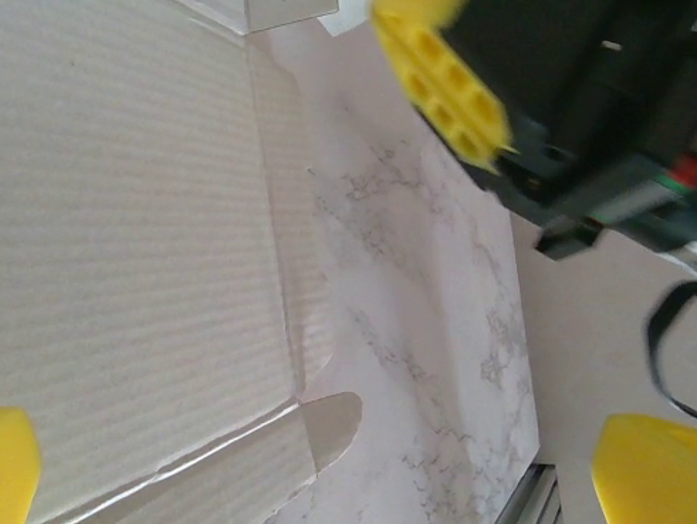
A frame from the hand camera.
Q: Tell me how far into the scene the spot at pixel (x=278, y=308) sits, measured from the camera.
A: 7.5 in
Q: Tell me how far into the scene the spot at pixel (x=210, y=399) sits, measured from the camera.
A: 6.1 in
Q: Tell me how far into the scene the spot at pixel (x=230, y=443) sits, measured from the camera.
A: 6.3 in
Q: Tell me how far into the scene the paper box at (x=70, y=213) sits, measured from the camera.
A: 4.8 in
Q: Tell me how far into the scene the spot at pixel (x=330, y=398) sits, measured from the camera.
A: 8.4 in
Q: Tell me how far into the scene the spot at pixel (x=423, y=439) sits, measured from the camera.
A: 11.5 in
